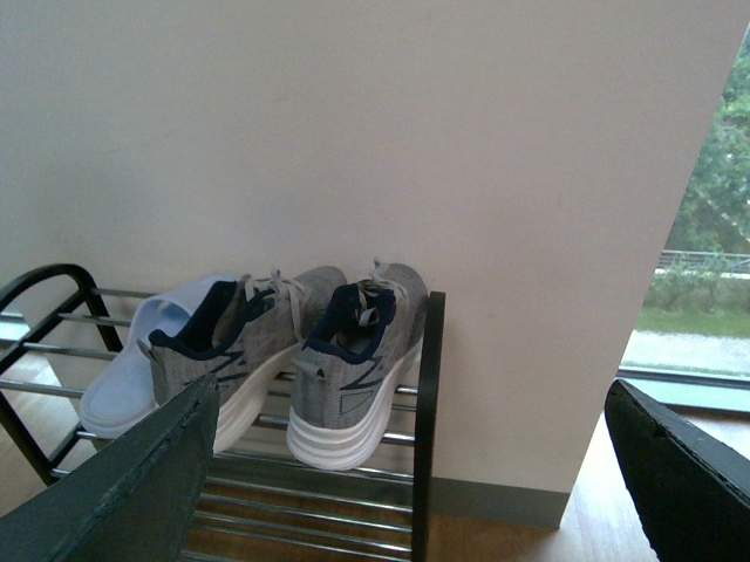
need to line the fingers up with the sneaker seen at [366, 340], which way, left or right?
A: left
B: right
A
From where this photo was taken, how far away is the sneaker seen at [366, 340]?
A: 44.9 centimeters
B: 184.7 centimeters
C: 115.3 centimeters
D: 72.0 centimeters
A
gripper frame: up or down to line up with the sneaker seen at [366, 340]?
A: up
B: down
B
